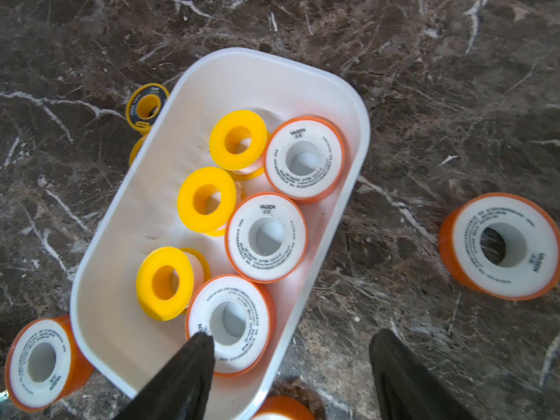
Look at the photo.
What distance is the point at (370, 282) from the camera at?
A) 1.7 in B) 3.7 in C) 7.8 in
C
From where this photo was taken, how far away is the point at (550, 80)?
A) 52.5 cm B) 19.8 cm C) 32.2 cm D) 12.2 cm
B
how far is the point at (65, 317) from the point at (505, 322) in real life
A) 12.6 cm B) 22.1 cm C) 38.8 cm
C
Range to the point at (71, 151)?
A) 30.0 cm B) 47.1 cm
A
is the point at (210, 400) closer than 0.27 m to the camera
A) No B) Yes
B
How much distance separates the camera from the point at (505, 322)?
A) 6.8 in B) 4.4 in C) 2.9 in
A
